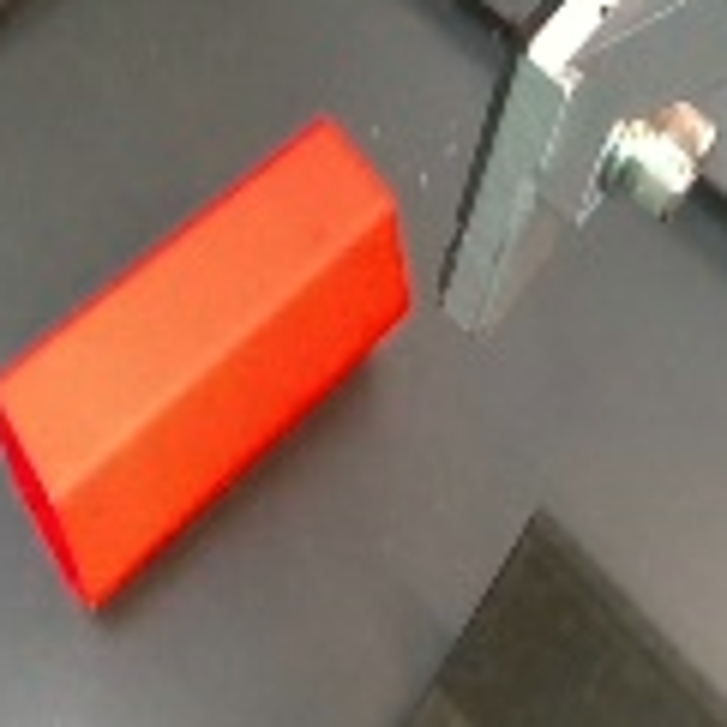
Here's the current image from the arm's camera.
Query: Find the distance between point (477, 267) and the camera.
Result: Looks like 13.3 centimeters.
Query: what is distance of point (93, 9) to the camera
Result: About 30.6 centimeters.
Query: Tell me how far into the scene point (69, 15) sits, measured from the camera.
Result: 30.3 centimeters from the camera.
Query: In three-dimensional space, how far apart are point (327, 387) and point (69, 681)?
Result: Straight line: 8.3 centimeters.
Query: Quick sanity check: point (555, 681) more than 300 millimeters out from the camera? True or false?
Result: False.
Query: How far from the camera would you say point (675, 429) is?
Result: About 28.0 centimeters.
